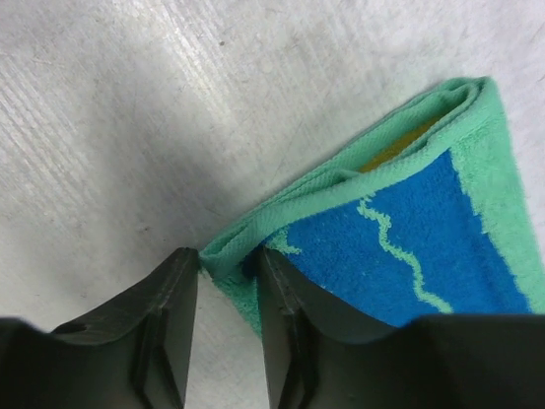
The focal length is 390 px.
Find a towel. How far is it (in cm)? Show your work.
Position in the image: (410, 227)
Endpoints: (206, 269), (522, 189)
Size in pixels = sqrt((522 - 206)^2 + (269 - 189)^2) = 326 px
True size ≈ 13.2 cm
Depth = focal length * true size / size in pixels = 390 * 13.2 / 326 = 15.8 cm
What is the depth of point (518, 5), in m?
0.151
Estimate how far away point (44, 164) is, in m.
0.130
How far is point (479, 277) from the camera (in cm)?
16.9
